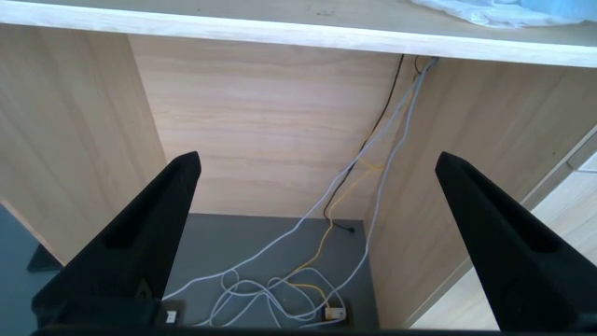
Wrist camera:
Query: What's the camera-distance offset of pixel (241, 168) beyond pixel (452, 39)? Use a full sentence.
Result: From the camera, pixel (241, 168) is more distant than pixel (452, 39) by 826 mm.
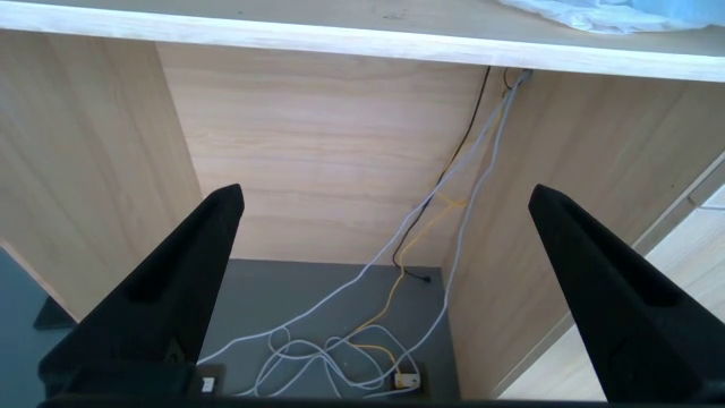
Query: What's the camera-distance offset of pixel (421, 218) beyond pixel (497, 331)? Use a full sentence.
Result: From the camera, pixel (421, 218) is more distant than pixel (497, 331) by 261 mm.
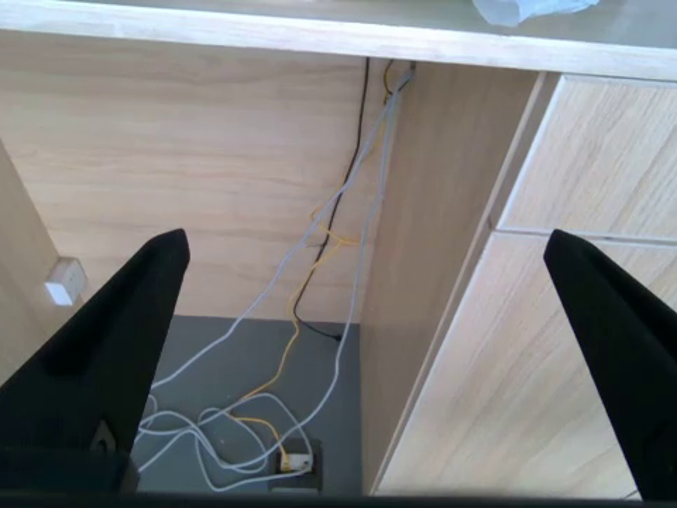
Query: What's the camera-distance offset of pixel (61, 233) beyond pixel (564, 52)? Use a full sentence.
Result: From the camera, pixel (61, 233) is more distant than pixel (564, 52) by 815 mm.
